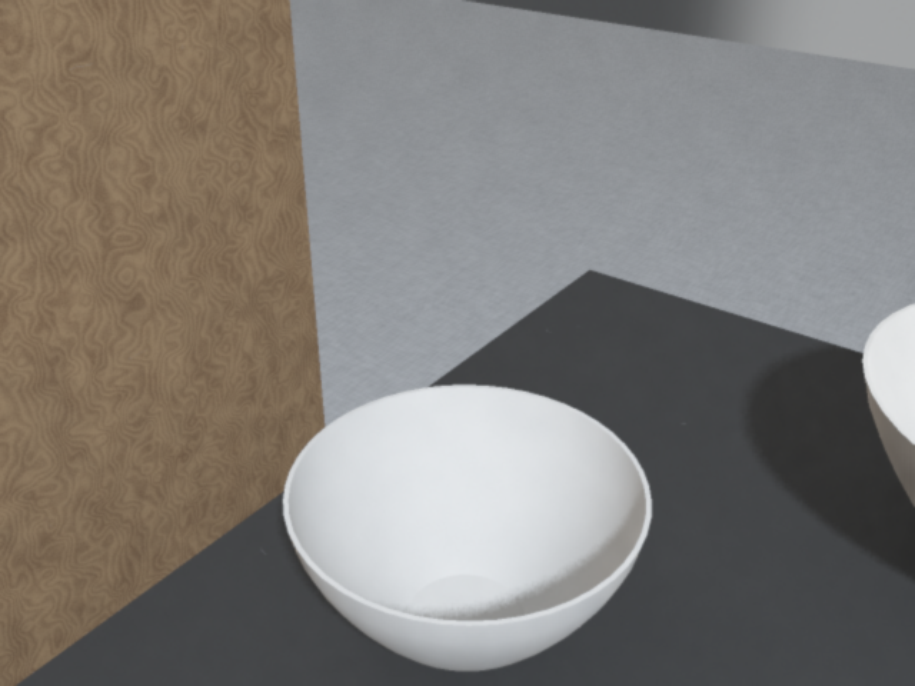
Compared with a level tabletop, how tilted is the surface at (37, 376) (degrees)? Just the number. 90
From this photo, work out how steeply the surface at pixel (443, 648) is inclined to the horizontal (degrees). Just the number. 68
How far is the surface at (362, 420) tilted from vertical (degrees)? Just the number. 11
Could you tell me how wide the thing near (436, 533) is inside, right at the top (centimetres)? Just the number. 16.4
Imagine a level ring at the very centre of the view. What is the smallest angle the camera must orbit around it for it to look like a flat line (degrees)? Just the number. 31
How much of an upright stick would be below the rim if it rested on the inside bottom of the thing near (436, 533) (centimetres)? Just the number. 8.7
